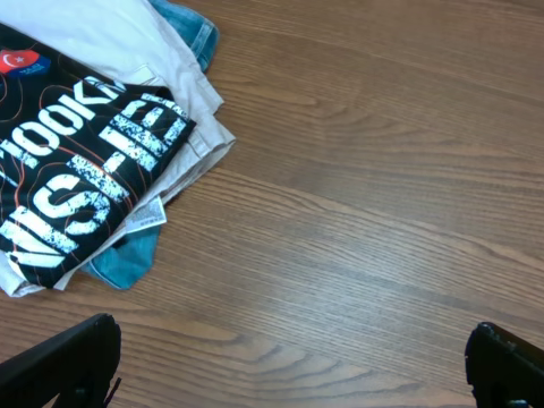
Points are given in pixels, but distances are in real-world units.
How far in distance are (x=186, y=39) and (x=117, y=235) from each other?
228 millimetres

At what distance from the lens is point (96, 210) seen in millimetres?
296

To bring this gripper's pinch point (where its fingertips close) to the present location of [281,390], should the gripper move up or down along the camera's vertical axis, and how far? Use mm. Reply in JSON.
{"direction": "down", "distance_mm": 142}

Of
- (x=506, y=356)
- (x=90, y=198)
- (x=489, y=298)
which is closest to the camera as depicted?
(x=506, y=356)

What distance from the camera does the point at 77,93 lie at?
0.320 metres

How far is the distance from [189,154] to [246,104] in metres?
0.129

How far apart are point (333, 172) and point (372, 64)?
166 mm

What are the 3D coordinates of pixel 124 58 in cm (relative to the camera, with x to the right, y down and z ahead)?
(-13.9, -13.7, 35.5)

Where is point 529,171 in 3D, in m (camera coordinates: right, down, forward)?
(0.314, -0.039, 0.425)

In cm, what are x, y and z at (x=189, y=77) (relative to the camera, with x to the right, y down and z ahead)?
(-8.1, -12.5, 37.0)

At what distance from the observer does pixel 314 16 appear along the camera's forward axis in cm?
49.3

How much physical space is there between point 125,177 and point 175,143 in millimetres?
52

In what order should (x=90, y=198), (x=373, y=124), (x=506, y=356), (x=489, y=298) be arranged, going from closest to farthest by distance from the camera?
1. (x=506, y=356)
2. (x=90, y=198)
3. (x=489, y=298)
4. (x=373, y=124)

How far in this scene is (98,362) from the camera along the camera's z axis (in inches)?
3.49

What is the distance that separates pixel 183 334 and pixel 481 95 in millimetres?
456

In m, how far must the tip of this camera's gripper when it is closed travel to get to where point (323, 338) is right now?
0.287

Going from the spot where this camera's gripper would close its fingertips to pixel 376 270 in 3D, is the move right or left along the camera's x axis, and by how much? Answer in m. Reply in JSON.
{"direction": "right", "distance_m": 0.106}

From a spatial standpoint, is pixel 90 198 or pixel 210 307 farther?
pixel 210 307

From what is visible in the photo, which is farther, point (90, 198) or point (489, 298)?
point (489, 298)

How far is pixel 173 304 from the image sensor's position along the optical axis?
369 mm

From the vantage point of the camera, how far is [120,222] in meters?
0.321

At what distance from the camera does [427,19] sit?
1.634 feet

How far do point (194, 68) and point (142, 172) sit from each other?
0.155m

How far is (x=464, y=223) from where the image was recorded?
0.402 meters

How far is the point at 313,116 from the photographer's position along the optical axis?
1.449ft

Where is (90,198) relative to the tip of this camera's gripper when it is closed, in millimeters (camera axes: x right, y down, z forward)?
(-145, -38, 198)

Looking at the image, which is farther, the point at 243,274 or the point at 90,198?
the point at 243,274
